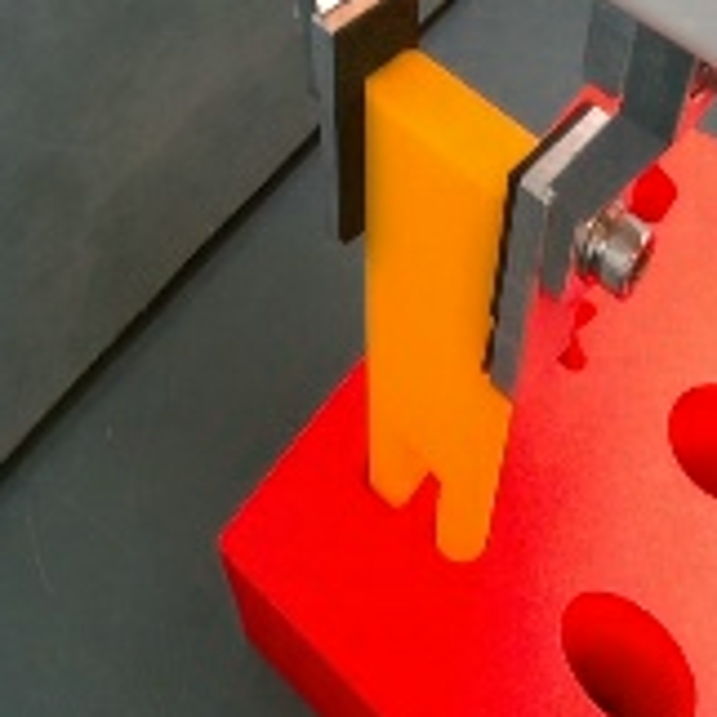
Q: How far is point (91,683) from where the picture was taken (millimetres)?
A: Estimated at 234mm.
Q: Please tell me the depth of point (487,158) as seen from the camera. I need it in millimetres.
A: About 123mm.
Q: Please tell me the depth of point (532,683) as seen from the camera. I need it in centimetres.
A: 17.6cm, roughly.
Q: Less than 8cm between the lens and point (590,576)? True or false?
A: False
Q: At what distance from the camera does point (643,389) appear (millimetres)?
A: Close to 221mm.
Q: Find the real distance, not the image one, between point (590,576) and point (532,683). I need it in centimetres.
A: Approximately 3.0cm.
